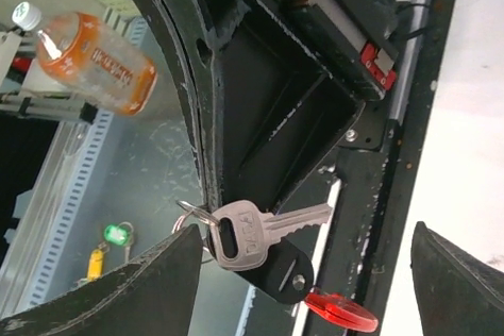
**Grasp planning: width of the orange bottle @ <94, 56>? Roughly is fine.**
100mm

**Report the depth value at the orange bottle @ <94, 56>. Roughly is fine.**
605mm

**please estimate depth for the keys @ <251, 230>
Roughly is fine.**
173mm

